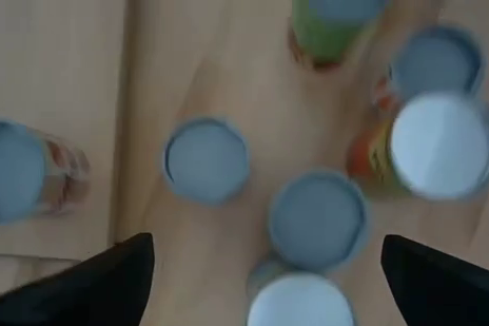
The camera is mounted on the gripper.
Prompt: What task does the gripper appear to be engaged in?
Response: Possibly picking up containers

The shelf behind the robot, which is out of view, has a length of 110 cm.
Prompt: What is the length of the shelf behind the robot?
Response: 110 cm

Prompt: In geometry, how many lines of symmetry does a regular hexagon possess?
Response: A regular hexagon possesses six lines of symmetry.

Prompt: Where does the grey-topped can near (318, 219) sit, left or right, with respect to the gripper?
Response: I'm going with right.

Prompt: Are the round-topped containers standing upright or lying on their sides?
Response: Standing upright

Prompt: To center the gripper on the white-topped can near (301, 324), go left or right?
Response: Looks like right.

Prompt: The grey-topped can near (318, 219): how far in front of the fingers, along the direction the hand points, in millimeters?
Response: It's 113 mm.

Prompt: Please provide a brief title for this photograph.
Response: Round-topped containers on a wooden surface

